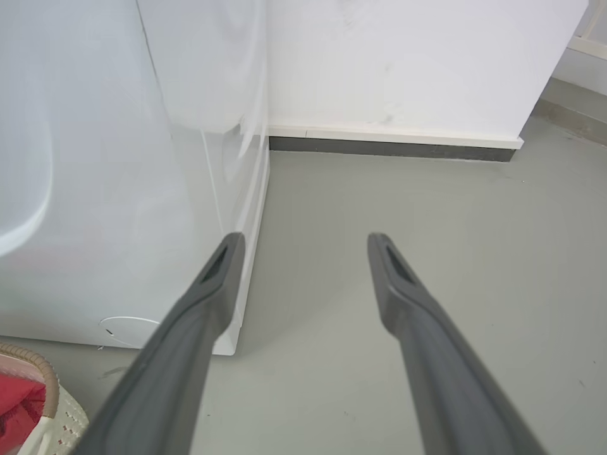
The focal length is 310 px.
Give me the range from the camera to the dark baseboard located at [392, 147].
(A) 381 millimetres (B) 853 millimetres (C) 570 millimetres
(B)
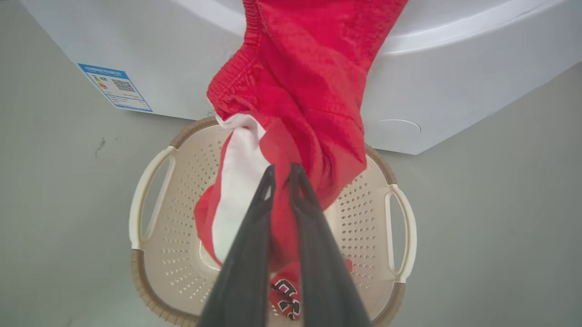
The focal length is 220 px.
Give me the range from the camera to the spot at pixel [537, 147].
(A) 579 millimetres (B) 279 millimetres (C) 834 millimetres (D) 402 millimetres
(A)
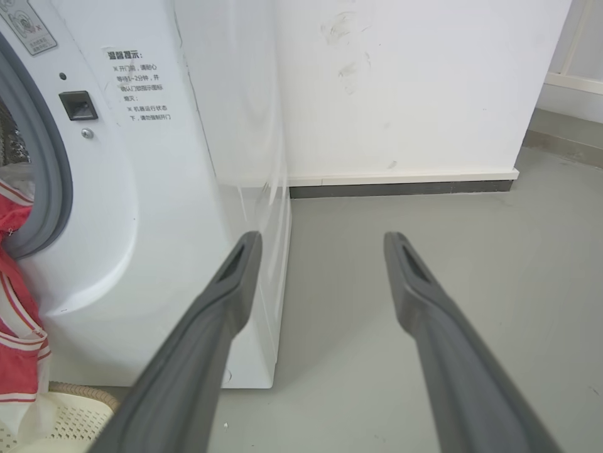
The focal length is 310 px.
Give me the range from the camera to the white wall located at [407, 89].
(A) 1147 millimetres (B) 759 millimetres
(B)
